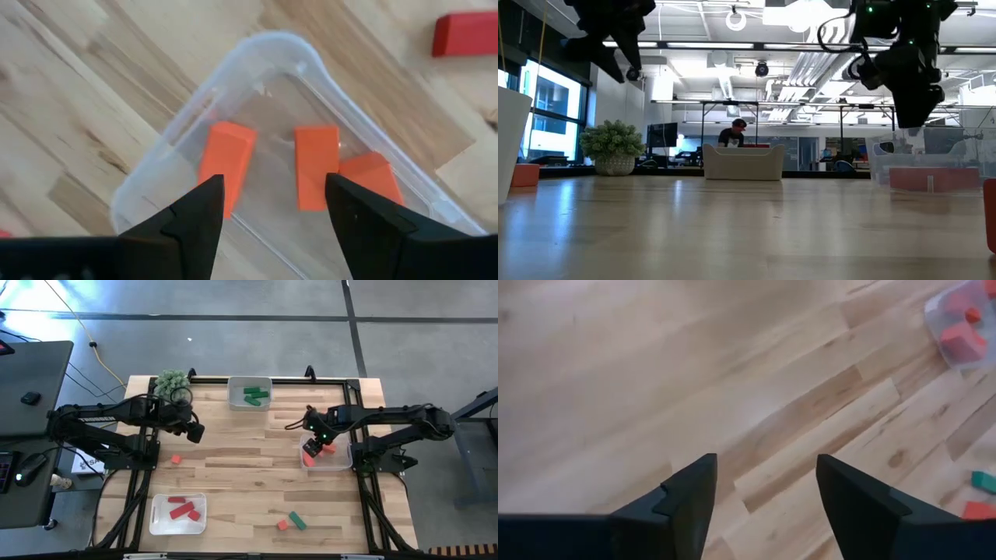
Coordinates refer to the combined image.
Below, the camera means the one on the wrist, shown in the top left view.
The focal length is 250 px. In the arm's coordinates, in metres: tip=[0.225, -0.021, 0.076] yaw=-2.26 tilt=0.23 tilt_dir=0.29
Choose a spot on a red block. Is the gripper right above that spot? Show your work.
Red block: at (467, 33)
Spot straight below the gripper: (290, 138)
Error right in the picture ≈ 0.102 m
Error up in the picture ≈ 0.073 m
Picture right, in the arm's axes = (cos(yaw), sin(yaw)) = (cos(-2.26), sin(-2.26)) = (-0.636, -0.772)
Picture up, in the arm's axes = (-sin(yaw), cos(yaw)) = (0.772, -0.636)
Move = error right × picture right + error up × picture up = 0.102 × (-0.636, -0.772) + 0.073 × (0.772, -0.636) = (-0.009, -0.125) m
Target = tip + move = (0.225, -0.021) + (-0.009, -0.125) = (0.216, -0.146) m
Distance to move = √((-0.009)² + (-0.125)²) = 0.125 m
Lined up (within 0.02 m)? 0.125 ≥ 0.02, so no
